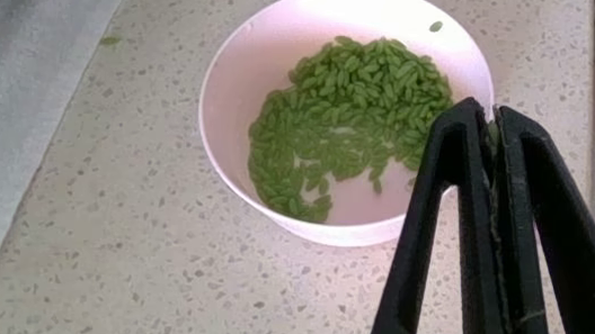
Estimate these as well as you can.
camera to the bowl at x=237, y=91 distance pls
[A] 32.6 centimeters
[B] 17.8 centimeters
[A] 32.6 centimeters
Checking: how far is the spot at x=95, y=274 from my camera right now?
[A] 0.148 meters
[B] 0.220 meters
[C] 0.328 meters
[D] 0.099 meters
[C] 0.328 meters
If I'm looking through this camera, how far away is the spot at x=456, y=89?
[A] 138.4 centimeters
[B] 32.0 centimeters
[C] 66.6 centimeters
[B] 32.0 centimeters
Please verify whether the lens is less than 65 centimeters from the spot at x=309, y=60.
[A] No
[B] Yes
[B] Yes
